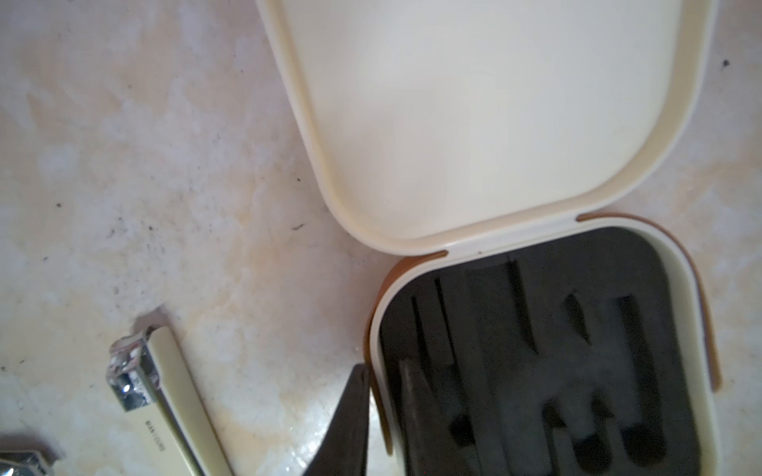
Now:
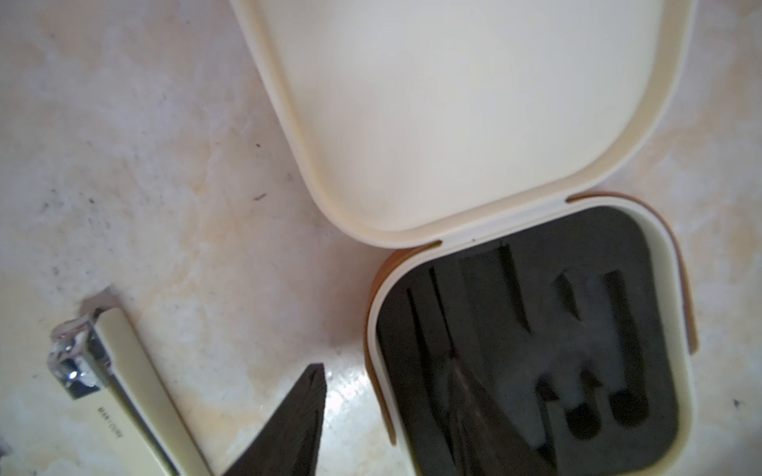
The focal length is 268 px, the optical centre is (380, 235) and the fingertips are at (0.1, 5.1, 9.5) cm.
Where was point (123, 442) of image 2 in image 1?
[164, 456]
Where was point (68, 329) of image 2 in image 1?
[124, 344]
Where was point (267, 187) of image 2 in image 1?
[305, 218]
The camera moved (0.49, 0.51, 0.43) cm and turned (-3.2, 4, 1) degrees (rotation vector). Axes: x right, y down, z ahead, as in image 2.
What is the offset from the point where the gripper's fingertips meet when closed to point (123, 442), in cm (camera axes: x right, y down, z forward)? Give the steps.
In image 1: (164, 456)
Lens distortion: small
With the camera's turn undone = (164, 456) rotated by (3.2, -4, -1) degrees = (146, 448)
Parallax in x = 146 - 123 = 23 px
Pixels from centre = 146 - 380 = -234 px
Depth = (focal length * move right - pixels from centre * move ahead) / parallax = (268 * 0.49 - (-234) * 0.43) / 23 = (131.32 - (-100.62)) / 23 = 231.94 / 23 = 10.1 cm
Right of the camera: about -9.8 cm
Down from the camera: about 7.3 cm
Offset = (right, down, depth) - fingertips = (-9.8, 7.3, 10.1) - (0.1, 5.1, 9.5) = (-9.9, 2.2, 0.6) cm
If I closed now, would that point be between the fingertips? no
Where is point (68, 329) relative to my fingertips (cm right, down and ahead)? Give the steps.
In image 1: (124, 344)
Lens distortion: small
With the camera's turn undone = (124, 344) rotated by (3.2, -4, -1) degrees = (94, 339)
Parallax in x = 94 - 68 = 26 px
Pixels from centre = 94 - 380 = -286 px
Depth = (focal length * move right - pixels from centre * move ahead) / parallax = (268 * 0.49 - (-286) * 0.43) / 26 = (131.32 - (-122.98)) / 26 = 254.3 / 26 = 9.8 cm
Right of the camera: about -11.5 cm
Down from the camera: about 3.2 cm
Offset = (right, down, depth) - fingertips = (-11.5, 3.2, 9.8) - (0.1, 5.1, 9.5) = (-11.6, -1.9, 0.3) cm
If I closed now, would that point be between the fingertips? no
